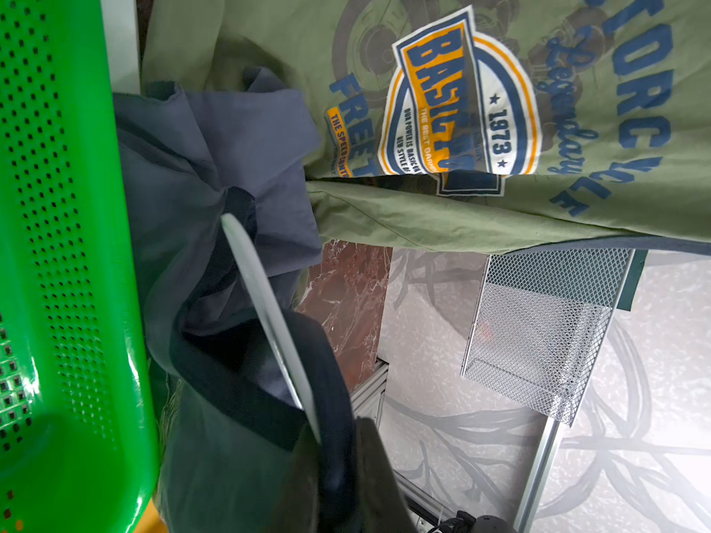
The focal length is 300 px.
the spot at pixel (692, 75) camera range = 0.193 m
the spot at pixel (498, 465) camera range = 0.683 m
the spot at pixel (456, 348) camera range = 0.700 m
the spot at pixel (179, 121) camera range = 0.184 m
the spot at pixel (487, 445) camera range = 0.691 m
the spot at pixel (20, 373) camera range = 0.198 m
